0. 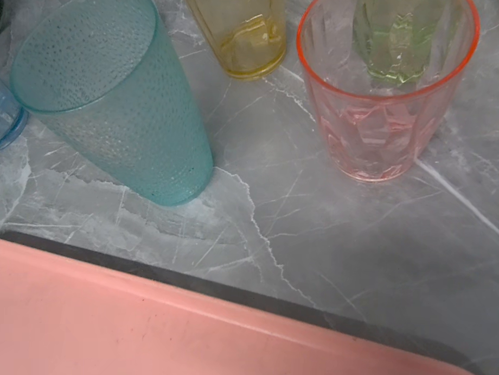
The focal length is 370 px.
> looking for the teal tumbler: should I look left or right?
Left.
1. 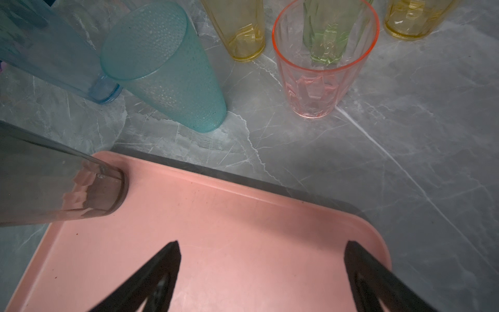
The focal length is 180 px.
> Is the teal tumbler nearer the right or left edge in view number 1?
Left.
